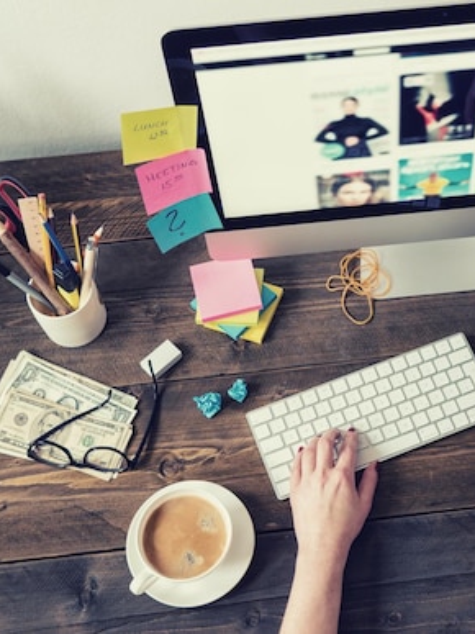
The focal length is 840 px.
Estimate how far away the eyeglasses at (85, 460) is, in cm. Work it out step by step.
Opposite edges: (31, 459), (157, 378)
True size across the view: about 19.8 cm
Size in pixels = sqrt((157 - 31)^2 + (459 - 378)^2) = 150 px
Depth = focal length * true size / size in pixels = 840 * 19.8 / 150 = 110.9 cm
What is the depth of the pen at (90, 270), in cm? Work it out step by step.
Opposite edges: (92, 237), (86, 301)
True size across the view: about 8.9 cm
Size in pixels = sqrt((92 - 86)^2 + (301 - 237)^2) = 64 px
Depth = focal length * true size / size in pixels = 840 * 8.9 / 64 = 116.8 cm
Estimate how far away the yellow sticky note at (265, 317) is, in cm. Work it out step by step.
Opposite edges: (276, 285), (251, 343)
True size across the view: about 9.0 cm
Size in pixels = sqrt((276 - 251)^2 + (343 - 285)^2) = 63 px
Depth = focal length * true size / size in pixels = 840 * 9.0 / 63 = 120.0 cm
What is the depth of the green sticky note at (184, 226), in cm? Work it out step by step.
Opposite edges: (151, 236), (215, 207)
True size across the view: about 8.7 cm
Size in pixels = sqrt((215 - 151)^2 + (236 - 207)^2) = 70 px
Depth = focal length * true size / size in pixels = 840 * 8.7 / 70 = 104.4 cm
